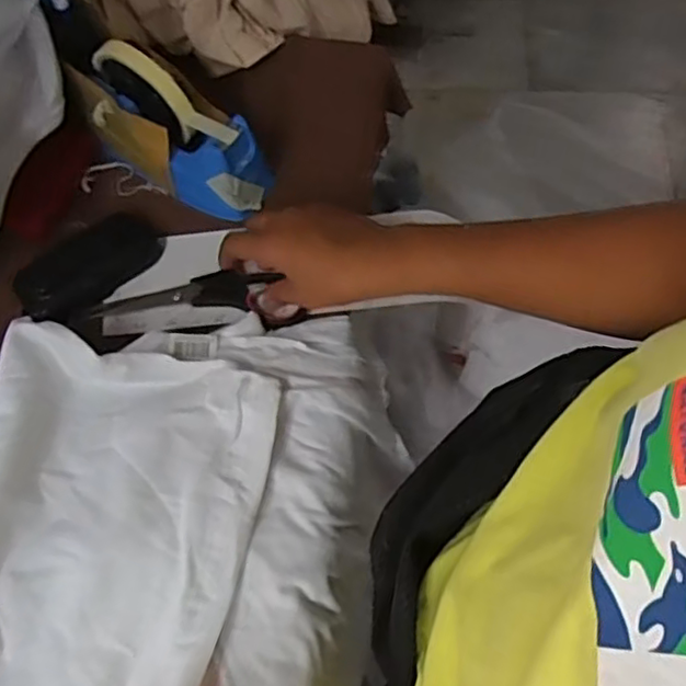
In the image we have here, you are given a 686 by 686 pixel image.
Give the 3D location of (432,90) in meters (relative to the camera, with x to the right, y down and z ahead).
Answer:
(0.203, -0.574, 1.582)

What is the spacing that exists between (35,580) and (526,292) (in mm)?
339

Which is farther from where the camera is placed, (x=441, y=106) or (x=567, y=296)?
(x=441, y=106)

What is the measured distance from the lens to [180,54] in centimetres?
60.5

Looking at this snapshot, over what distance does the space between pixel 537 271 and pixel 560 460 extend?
5.35 inches

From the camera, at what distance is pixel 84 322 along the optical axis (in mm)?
522

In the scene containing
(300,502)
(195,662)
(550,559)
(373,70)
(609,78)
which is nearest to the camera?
(550,559)

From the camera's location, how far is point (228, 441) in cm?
46.0

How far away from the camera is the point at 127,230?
54.5cm

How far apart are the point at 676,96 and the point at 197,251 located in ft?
4.65

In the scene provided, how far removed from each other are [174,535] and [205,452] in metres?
0.05

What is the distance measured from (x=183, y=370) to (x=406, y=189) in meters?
0.76

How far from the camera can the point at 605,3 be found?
5.144 ft

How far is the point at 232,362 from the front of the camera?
0.48 metres

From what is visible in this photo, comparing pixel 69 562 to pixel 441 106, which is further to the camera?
pixel 441 106

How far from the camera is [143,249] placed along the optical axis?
1.773 ft

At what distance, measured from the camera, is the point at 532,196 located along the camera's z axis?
1080 millimetres

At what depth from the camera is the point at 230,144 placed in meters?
0.51

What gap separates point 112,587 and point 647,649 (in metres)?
0.32

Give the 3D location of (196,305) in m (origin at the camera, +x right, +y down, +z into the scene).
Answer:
(-0.111, -0.029, 0.530)

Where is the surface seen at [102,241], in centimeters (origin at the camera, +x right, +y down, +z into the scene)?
(-18.5, -7.8, 53.4)

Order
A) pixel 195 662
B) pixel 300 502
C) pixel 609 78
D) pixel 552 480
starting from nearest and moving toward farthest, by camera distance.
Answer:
pixel 552 480, pixel 195 662, pixel 300 502, pixel 609 78

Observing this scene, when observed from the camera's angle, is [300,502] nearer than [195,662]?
No
